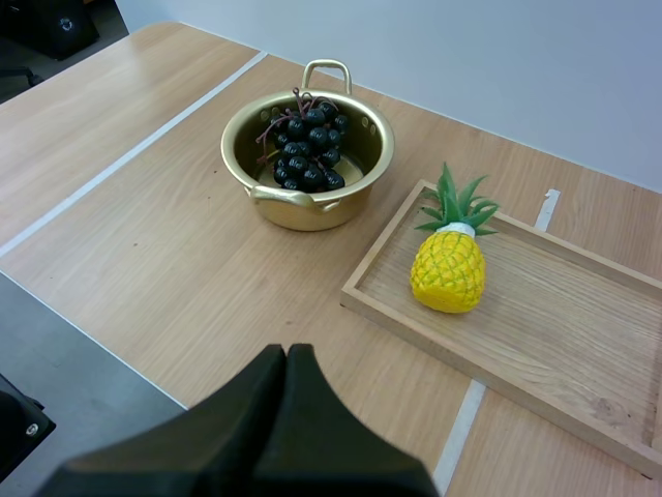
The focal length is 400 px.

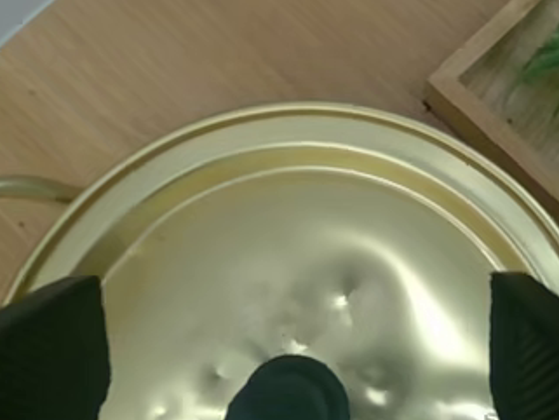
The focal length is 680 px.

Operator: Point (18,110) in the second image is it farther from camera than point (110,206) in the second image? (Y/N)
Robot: Y
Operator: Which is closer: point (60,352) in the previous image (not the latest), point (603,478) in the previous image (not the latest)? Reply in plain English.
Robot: Measured from the camera, the closer of point (60,352) in the previous image (not the latest) and point (603,478) in the previous image (not the latest) is point (603,478) in the previous image (not the latest).
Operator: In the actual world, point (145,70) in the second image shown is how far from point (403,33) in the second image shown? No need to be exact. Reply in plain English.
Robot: The segment joining point (145,70) in the second image shown and point (403,33) in the second image shown has a length of 0.11 metres.
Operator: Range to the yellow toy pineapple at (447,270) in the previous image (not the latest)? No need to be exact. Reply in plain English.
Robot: The camera is separated from the yellow toy pineapple at (447,270) in the previous image (not the latest) by 0.31 metres.
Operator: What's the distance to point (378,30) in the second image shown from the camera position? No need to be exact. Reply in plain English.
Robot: Looking through the camera, point (378,30) in the second image shown is about 0.27 metres away.
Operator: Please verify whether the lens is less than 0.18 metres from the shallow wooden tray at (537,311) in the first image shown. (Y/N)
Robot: N
